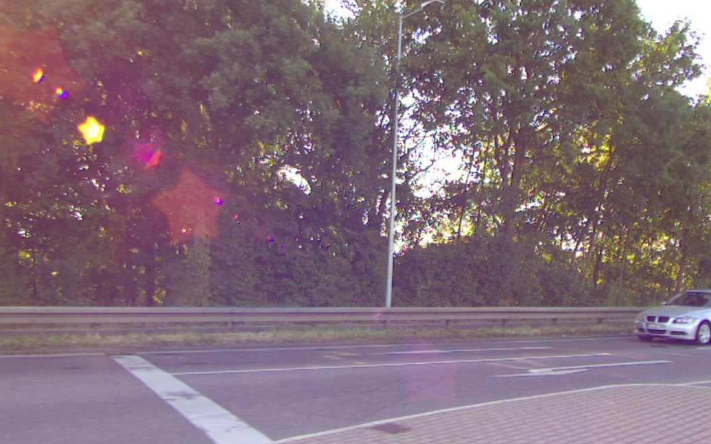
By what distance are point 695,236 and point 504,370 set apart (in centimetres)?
2239

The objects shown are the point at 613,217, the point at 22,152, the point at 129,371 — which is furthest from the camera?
the point at 613,217

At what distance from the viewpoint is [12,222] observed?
17806 millimetres

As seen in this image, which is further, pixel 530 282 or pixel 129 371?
pixel 530 282

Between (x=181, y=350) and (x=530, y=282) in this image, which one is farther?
(x=530, y=282)

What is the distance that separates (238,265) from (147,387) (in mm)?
10404

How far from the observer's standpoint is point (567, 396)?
7.56m

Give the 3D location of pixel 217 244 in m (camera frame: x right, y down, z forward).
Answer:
(-3.78, 0.60, 18.32)

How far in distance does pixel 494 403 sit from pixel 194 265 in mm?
11939

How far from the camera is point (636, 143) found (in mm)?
21485

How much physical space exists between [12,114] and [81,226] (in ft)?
12.2

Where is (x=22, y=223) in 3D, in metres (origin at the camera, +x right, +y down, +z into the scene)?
(-8.67, 0.03, 17.28)

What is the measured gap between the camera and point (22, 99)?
61.0 ft

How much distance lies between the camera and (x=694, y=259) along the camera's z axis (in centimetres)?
3277

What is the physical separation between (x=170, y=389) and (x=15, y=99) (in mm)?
11386

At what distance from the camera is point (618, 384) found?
8402 millimetres

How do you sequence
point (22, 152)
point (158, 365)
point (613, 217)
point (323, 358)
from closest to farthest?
point (158, 365) → point (323, 358) → point (22, 152) → point (613, 217)

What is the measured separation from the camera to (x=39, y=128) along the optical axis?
657 inches

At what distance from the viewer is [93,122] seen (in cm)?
1620

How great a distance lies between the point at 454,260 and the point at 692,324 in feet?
23.9

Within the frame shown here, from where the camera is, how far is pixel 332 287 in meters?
20.0

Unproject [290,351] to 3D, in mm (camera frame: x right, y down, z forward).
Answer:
(-1200, 2289, 12273)

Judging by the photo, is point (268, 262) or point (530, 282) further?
point (530, 282)
